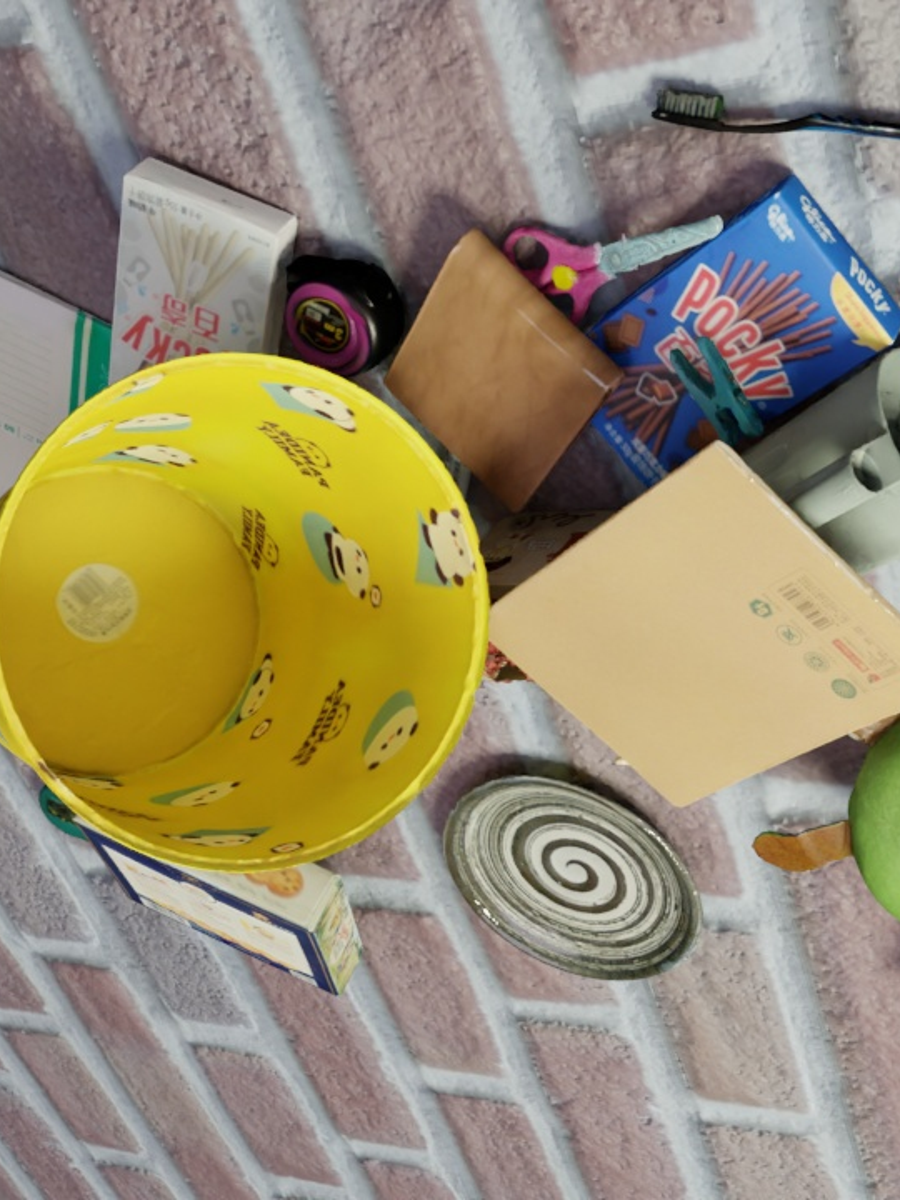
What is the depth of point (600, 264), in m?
0.695
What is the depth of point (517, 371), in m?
0.739
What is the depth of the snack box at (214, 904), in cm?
106.3
